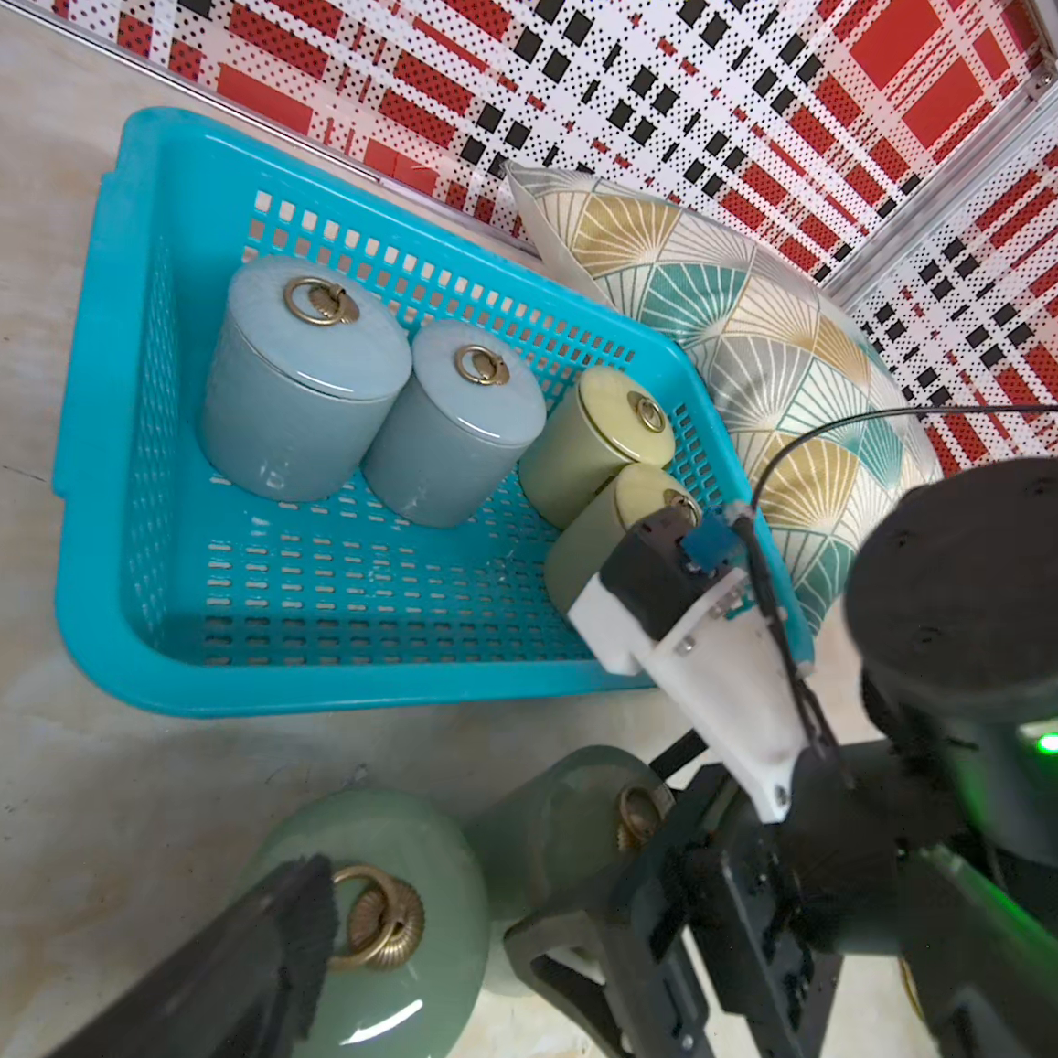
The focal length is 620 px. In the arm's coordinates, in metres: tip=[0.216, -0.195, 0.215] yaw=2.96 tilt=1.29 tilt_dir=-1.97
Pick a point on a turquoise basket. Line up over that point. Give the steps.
Turquoise basket: at (108, 399)
Spot straight below the gripper: (347, 997)
Gap right in the image ≈ -0.120 m
Gap up in the image ≈ 0.132 m
Image right, in the arm's axes = (cos(yaw), sin(yaw)) = (cos(2.96), sin(2.96)) = (-0.984, 0.181)
Image up, in the arm's axes = (-sin(yaw), cos(yaw)) = (-0.181, -0.984)
Move = gap right · image right + gap up · image up = -0.120 · (-0.984, 0.181) + 0.132 · (-0.181, -0.984) = (0.094, -0.152) m
Target = tip + move = (0.216, -0.195) + (0.094, -0.152) = (0.310, -0.347) m
Distance to move = √(0.094² + (-0.152)²) = 0.179 m
Already lined up (within 0.02 m)? 0.179 ≥ 0.02, so no
